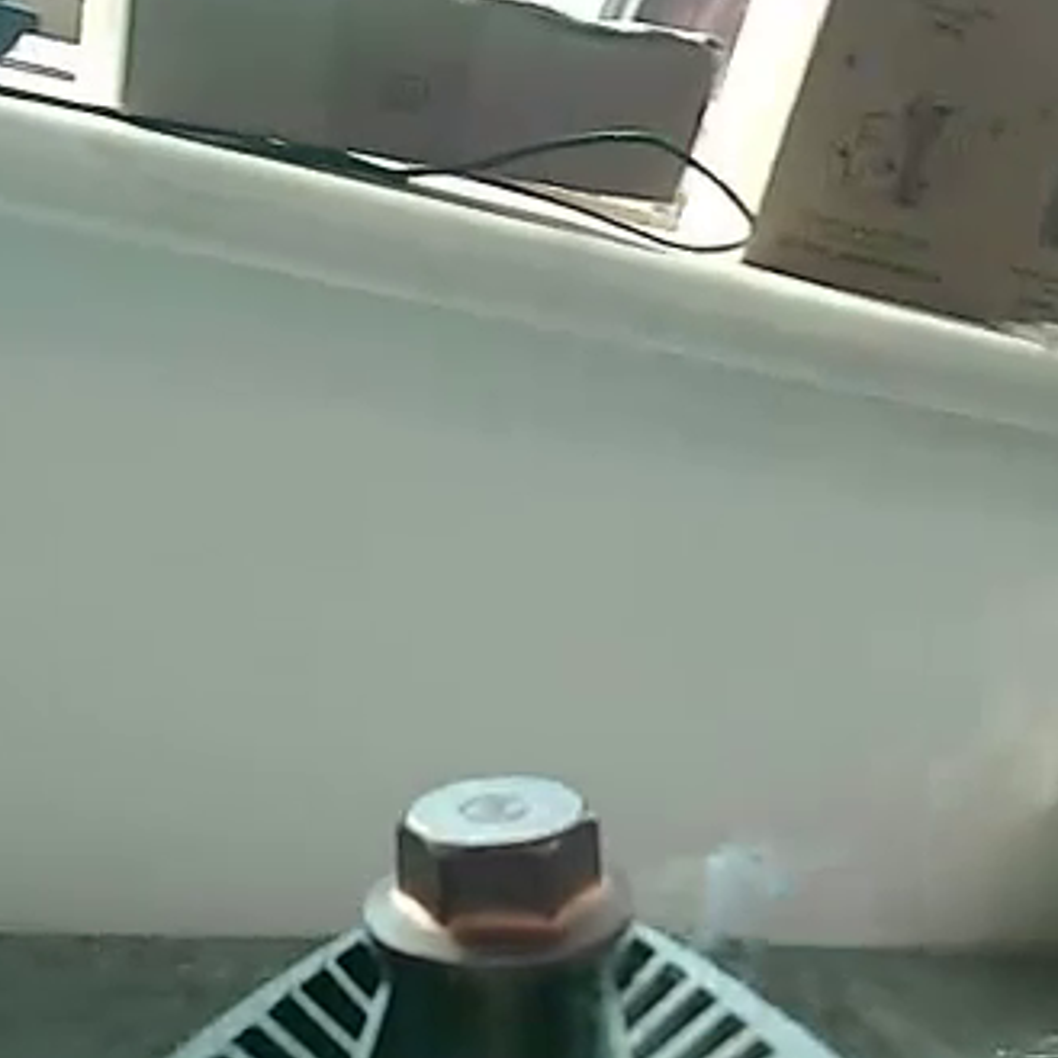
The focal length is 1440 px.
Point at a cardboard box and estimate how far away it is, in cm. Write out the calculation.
Pixel: (271, 43)
Edges: (83, 9), (701, 115)
Size in pixels = √((701 − 83)² + (115 − 9)²) = 627 px
Real size ≈ 19.2 cm
Distance = focal length × real size ÷ size in pixels = 1440 × 19.2 ÷ 627 = 44.1 cm
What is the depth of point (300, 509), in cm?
47.9
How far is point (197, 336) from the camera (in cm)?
44.5
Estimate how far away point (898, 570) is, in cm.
56.7
